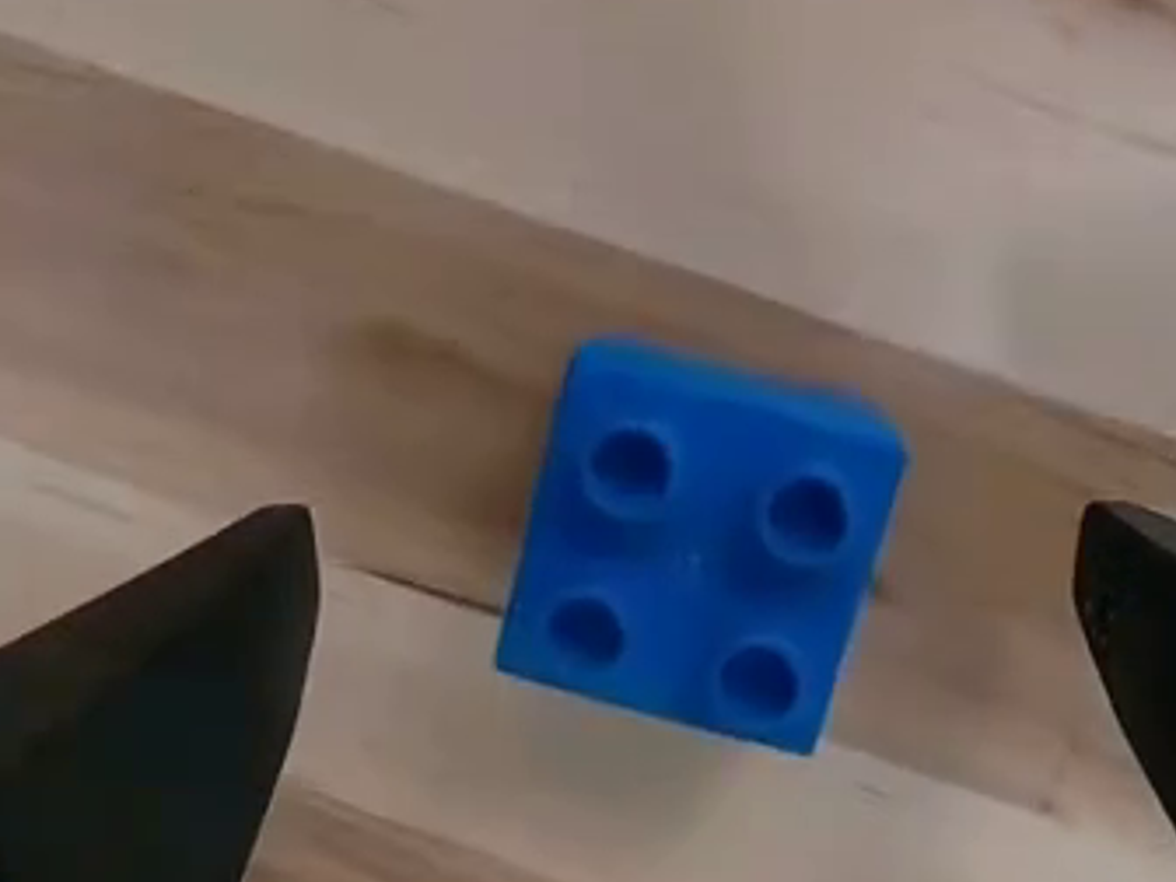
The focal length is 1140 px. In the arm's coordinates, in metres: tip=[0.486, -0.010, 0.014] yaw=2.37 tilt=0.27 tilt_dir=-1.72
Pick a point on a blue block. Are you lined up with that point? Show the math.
Blue block: pixel (715, 488)
Spot straight below the gripper: (711, 549)
Offset right in the picture ≈ 0.000 m
Offset up in the picture ≈ 0.007 m
Picture right, in the arm's axes = (cos(yaw), sin(yaw)) = (cos(2.37), sin(2.37)) = (-0.717, 0.697)
Picture up, in the arm's axes = (-sin(yaw), cos(yaw)) = (-0.697, -0.717)
Move = offset right × picture right + offset up × picture up = 0.000 × (-0.717, 0.697) + 0.007 × (-0.697, -0.717) = (-0.005, -0.005) m
Goal = tip + move = (0.486, -0.010) + (-0.005, -0.005) = (0.481, -0.015) m
Length of the move = √((-0.005)² + (-0.005)²) = 0.007 m
Lined up (within 0.02 m)? 0.007 < 0.02, so yes
